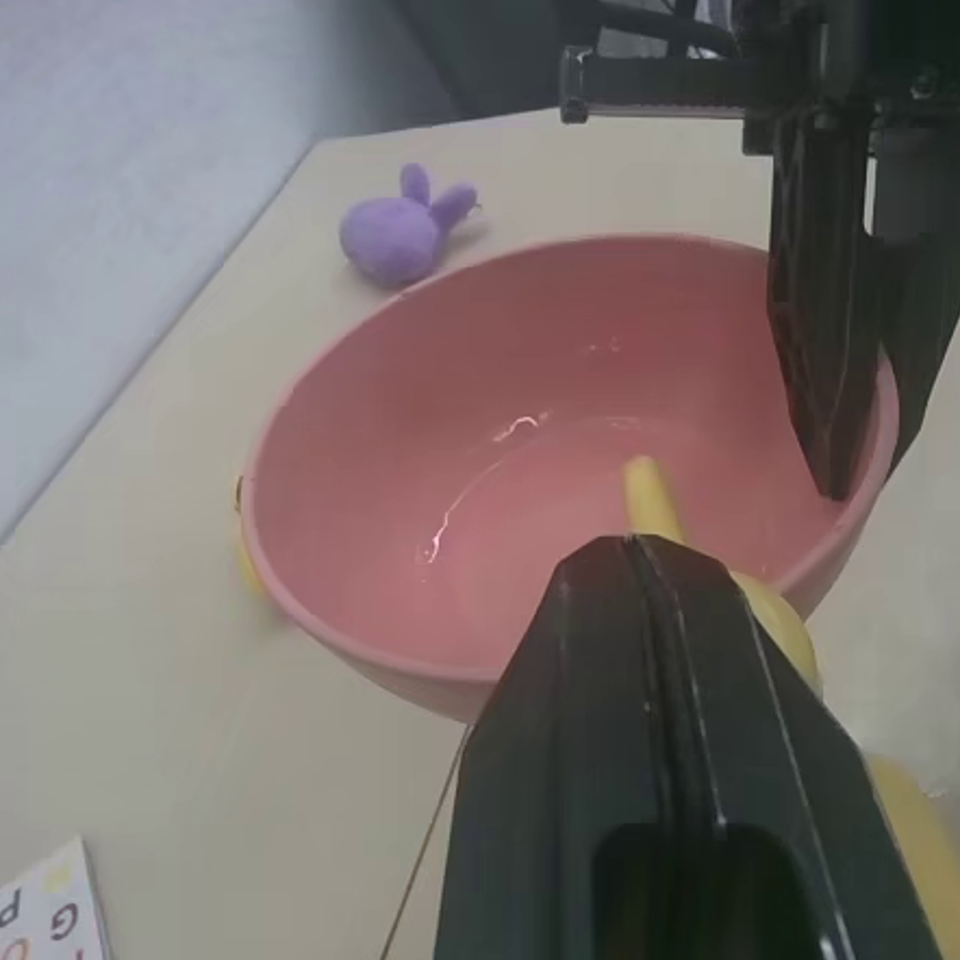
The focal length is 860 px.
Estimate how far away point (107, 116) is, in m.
0.63
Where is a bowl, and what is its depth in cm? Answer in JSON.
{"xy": [448, 450], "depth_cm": 22.9}
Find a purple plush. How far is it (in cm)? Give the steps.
Position in the image: (389, 237)
Opposite edges: (370, 200), (443, 246)
Size in the image = √((443 - 370)² + (246 - 200)²) = 86 px
Physical size ≈ 6.0 cm
Distance = focal length · physical size / size in the image = 860 · 6.0 / 86 = 60.0 cm
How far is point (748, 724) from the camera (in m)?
0.06
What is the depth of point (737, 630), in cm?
6.9
